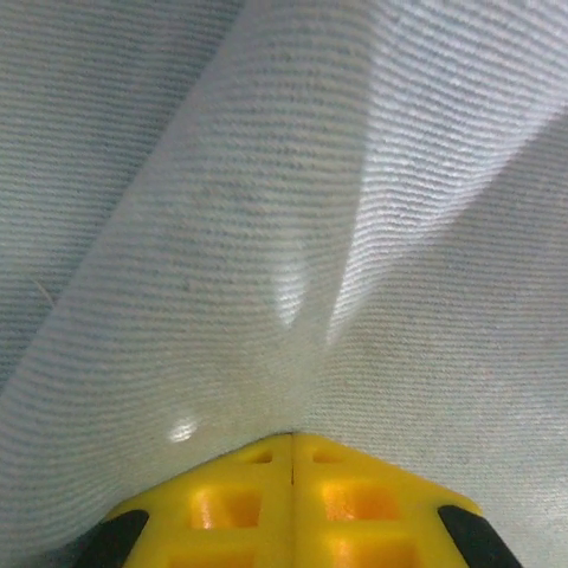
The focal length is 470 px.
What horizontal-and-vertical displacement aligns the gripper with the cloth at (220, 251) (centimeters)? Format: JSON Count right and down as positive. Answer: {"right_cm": -0.9, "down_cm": -5.0}
